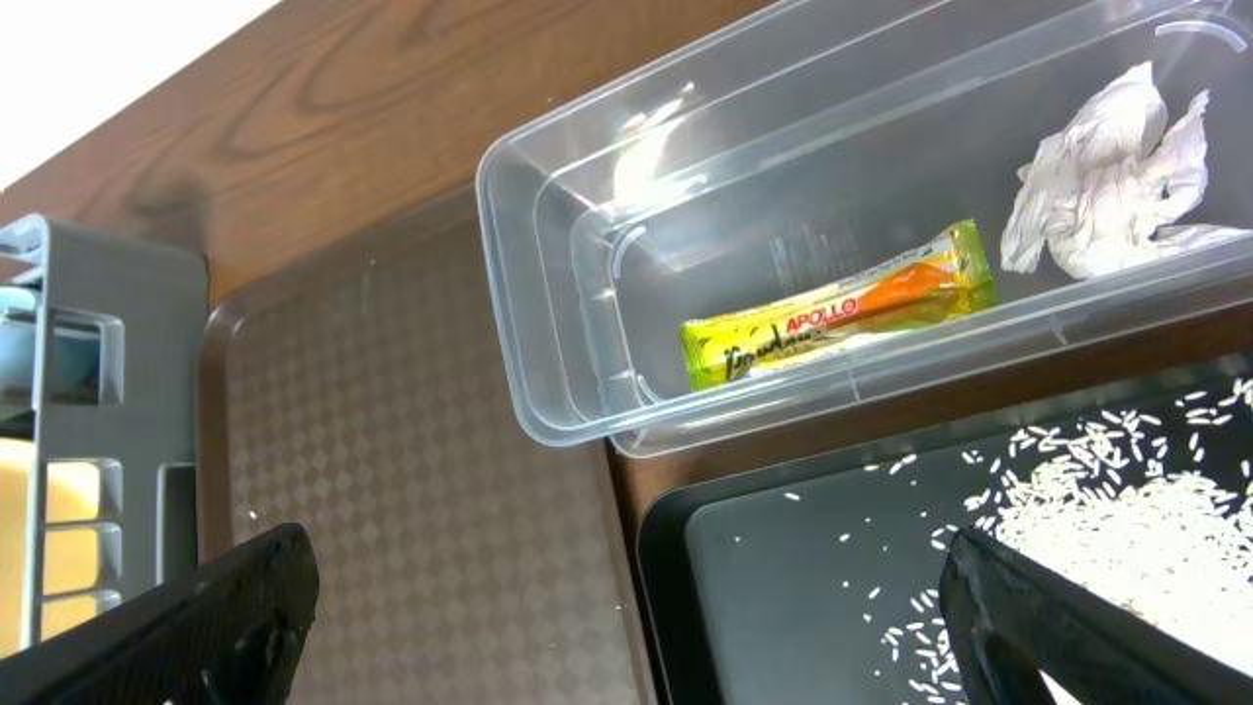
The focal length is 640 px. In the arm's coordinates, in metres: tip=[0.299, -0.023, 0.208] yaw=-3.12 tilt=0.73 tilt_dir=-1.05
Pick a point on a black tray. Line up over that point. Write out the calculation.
Black tray: at (768, 639)
Where the gripper would land: (806, 511)
Gap right in the picture ≈ -0.019 m
Gap up in the picture ≈ -0.057 m
Picture right, in the arm's axes = (cos(yaw), sin(yaw)) = (cos(-3.12), sin(-3.12)) = (-1.000, -0.022)
Picture up, in the arm's axes = (-sin(yaw), cos(yaw)) = (0.022, -1.000)
Move = gap right · picture right + gap up · picture up = -0.019 · (-1.000, -0.022) + (-0.057) · (0.022, -1.000) = (0.018, 0.057) m
New position = tip + move = (0.299, -0.023) + (0.018, 0.057) = (0.317, 0.034) m
Distance to move = √(0.018² + 0.057²) = 0.060 m
Lined up to begin with (within 0.02 m)? 0.060 ≥ 0.02, so no
